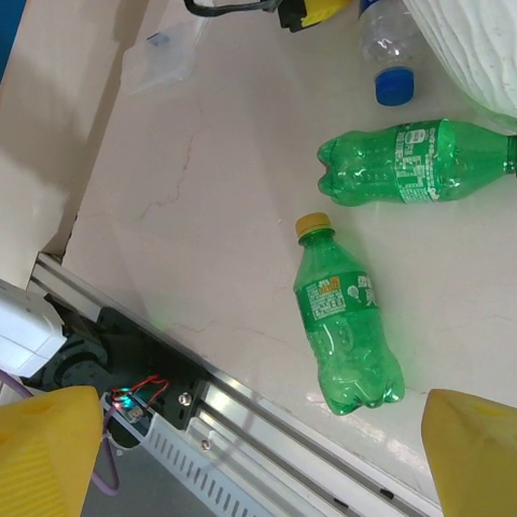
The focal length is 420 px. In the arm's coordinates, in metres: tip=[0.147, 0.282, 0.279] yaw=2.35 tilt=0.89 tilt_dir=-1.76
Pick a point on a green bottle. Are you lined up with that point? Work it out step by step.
Green bottle: at (360, 374)
Going straight down, the gripper lands at: (468, 373)
Error right in the image ~ -0.063 m
Error up in the image ~ 0.000 m
Image right, in the arm's axes = (cos(yaw), sin(yaw)) = (cos(2.35), sin(2.35)) = (-0.703, 0.711)
Image up, in the arm's axes = (-sin(yaw), cos(yaw)) = (-0.711, -0.703)
Move = error right * image right + error up * image up = -0.063 * (-0.703, 0.711) + 0.000 * (-0.711, -0.703) = (0.044, -0.045) m
Target = tip + move = (0.147, 0.282) + (0.044, -0.045) = (0.191, 0.237) m
Length of the move = sqrt(0.044**2 + (-0.045)**2) = 0.063 m
Lined up (within 0.02 m)? 0.063 >= 0.02, so no
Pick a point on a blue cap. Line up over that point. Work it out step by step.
Blue cap: at (393, 81)
Going straight down, the gripper lands at: (468, 373)
Error right in the image ~ -0.027 m
Error up in the image ~ 0.230 m
Image right, in the arm's axes = (cos(yaw), sin(yaw)) = (cos(2.35), sin(2.35)) = (-0.703, 0.711)
Image up, in the arm's axes = (-sin(yaw), cos(yaw)) = (-0.711, -0.703)
Move = error right * image right + error up * image up = -0.027 * (-0.703, 0.711) + 0.230 * (-0.711, -0.703) = (-0.145, -0.181) m
Target = tip + move = (0.147, 0.282) + (-0.145, -0.181) = (0.002, 0.101) m
Length of the move = sqrt((-0.145)**2 + (-0.181)**2) = 0.232 m
Already lined up (within 0.02 m)? 0.232 >= 0.02, so no
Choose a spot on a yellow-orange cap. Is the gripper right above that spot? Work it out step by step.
Yellow-orange cap: at (315, 221)
Going straight down, the gripper lands at: (468, 373)
Error right in the image ~ -0.099 m
Error up in the image ~ 0.122 m
Image right, in the arm's axes = (cos(yaw), sin(yaw)) = (cos(2.35), sin(2.35)) = (-0.703, 0.711)
Image up, in the arm's axes = (-sin(yaw), cos(yaw)) = (-0.711, -0.703)
Move = error right * image right + error up * image up = -0.099 * (-0.703, 0.711) + 0.122 * (-0.711, -0.703) = (-0.017, -0.156) m
Target = tip + move = (0.147, 0.282) + (-0.017, -0.156) = (0.130, 0.126) m
Length of the move = sqrt((-0.017)**2 + (-0.156)**2) = 0.157 m
Lined up (within 0.02 m)? 0.157 >= 0.02, so no
